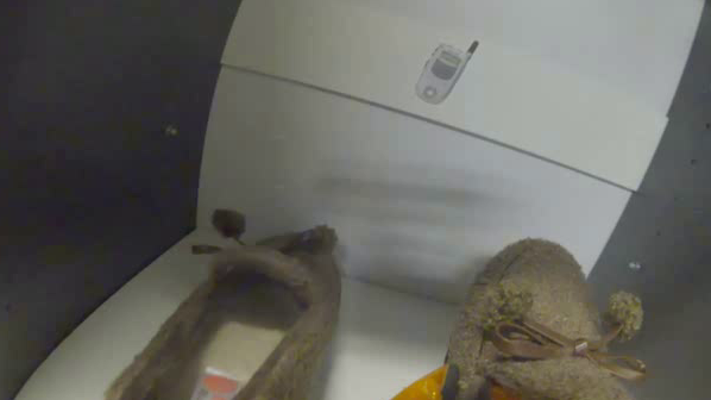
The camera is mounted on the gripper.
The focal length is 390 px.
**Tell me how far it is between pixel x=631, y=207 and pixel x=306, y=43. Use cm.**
28.7 cm

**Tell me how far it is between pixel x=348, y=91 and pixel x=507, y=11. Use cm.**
13.0 cm

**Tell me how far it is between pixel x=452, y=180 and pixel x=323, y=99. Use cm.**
11.6 cm

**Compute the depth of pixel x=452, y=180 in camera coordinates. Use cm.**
27.7 cm

